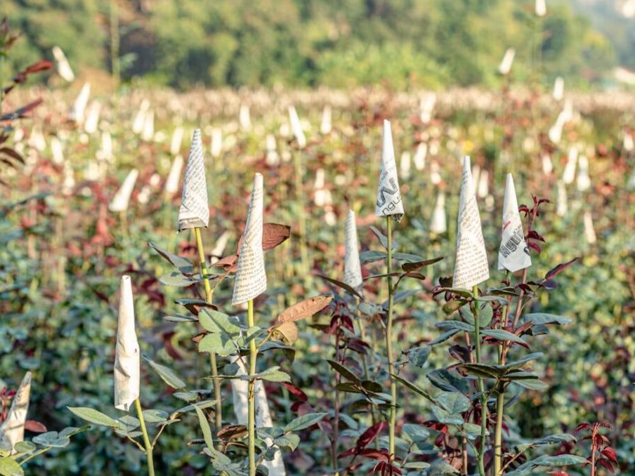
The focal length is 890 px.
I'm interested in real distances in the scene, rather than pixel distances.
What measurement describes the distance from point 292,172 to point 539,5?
2.15 metres

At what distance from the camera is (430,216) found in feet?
16.8

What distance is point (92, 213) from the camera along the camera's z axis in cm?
486

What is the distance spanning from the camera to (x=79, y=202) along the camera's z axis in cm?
495

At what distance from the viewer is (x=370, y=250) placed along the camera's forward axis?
1.71 metres

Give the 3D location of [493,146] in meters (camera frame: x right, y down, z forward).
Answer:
(1.91, -0.99, 9.66)

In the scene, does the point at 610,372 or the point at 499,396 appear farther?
the point at 610,372

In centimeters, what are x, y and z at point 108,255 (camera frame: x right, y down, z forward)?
(-88, 8, 379)

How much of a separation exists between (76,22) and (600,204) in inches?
1418

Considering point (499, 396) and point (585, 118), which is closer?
point (499, 396)

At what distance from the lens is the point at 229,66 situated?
1545 inches

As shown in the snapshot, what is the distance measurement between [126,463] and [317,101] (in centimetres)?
1479

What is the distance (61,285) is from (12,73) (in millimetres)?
29789

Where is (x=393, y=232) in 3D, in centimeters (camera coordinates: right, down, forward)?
(35, -2, 415)

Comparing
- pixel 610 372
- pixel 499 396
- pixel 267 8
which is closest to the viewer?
pixel 499 396

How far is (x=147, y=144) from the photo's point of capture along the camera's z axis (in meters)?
5.65

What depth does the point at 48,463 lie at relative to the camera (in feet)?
9.14

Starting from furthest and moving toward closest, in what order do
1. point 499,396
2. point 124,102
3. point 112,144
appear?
point 124,102
point 112,144
point 499,396

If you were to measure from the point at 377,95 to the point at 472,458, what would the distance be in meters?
6.99

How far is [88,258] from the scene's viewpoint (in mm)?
3933

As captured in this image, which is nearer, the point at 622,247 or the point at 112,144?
the point at 622,247

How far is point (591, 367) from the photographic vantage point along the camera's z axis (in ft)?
11.6

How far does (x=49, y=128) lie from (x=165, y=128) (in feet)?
28.0
